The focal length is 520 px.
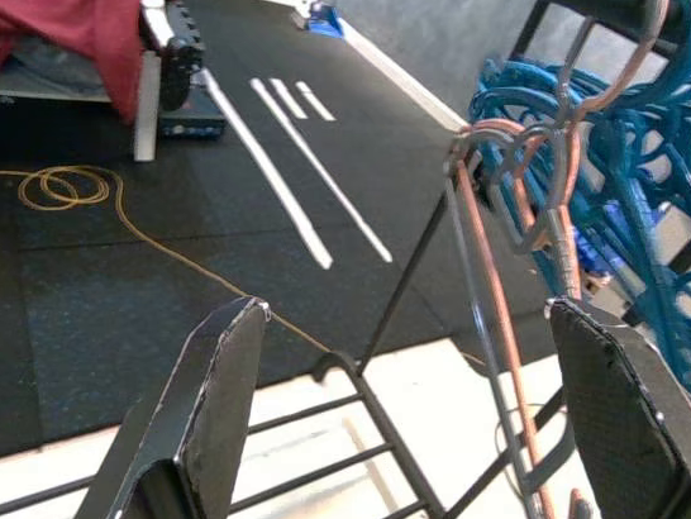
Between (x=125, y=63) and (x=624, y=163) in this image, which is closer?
(x=624, y=163)

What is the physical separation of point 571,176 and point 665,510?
9.32 inches

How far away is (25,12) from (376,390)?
3.193 feet

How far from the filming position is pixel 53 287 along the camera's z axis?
104.0 centimetres

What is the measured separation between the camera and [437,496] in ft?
2.847

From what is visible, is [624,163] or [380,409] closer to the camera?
[624,163]

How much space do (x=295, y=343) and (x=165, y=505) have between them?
3.538 feet

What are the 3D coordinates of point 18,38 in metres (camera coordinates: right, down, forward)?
(-0.602, -0.407, 0.956)

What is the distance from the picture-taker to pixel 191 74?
42.42 inches

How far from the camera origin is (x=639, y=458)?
2.86 inches

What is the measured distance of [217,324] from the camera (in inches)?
3.74

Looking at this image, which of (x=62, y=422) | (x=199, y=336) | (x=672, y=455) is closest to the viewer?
(x=672, y=455)

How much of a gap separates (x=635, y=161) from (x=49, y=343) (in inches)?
39.11

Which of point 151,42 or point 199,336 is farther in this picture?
point 151,42

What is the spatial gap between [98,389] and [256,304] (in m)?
0.950

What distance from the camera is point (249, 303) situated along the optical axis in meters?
0.104

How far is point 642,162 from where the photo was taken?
0.977 feet

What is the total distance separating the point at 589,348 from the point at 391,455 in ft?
3.209

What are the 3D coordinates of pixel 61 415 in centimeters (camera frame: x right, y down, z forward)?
(-47.7, 26.2, 88.1)

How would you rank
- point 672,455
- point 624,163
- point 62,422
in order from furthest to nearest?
1. point 62,422
2. point 624,163
3. point 672,455

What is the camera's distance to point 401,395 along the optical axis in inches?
43.16

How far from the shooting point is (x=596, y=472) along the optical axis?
86 millimetres

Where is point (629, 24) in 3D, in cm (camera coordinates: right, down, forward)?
(12.7, -10.5, 22.2)
